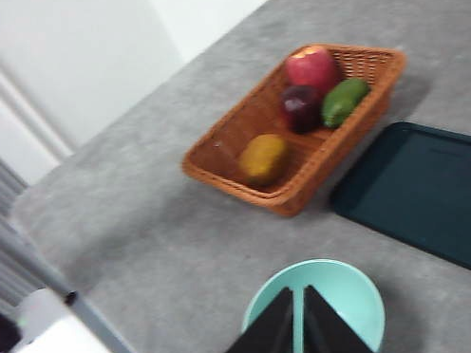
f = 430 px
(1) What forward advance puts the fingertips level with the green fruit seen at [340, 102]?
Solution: Around 43.5 centimetres to go.
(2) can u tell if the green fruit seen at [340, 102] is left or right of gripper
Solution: Easy: right.
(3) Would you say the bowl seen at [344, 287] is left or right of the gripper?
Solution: Confirmed: right.
